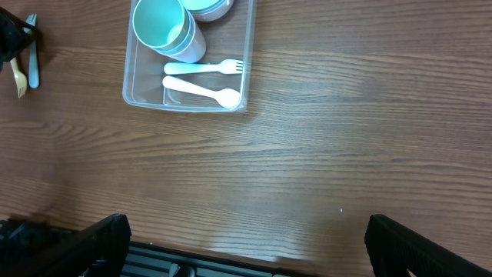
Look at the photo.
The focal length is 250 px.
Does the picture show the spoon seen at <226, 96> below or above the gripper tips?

Above

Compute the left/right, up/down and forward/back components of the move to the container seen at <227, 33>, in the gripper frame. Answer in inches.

Left by 1.2 in, then up by 2.2 in, then forward by 16.2 in

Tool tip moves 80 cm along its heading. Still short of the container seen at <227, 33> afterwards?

No

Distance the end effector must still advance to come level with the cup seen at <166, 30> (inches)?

About 13.6 in

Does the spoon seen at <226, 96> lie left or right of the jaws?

Left

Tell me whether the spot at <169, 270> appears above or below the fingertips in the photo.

Below

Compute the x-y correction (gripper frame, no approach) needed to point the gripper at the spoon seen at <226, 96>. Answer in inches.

Left by 1.3 in, then down by 1.7 in

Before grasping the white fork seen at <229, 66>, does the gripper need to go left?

Yes

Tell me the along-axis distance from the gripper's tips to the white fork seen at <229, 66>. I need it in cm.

About 36.5 cm

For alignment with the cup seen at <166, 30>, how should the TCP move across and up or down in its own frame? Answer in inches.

Left by 4.8 in, then up by 2.5 in

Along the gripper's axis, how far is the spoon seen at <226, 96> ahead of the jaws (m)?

About 0.346 m

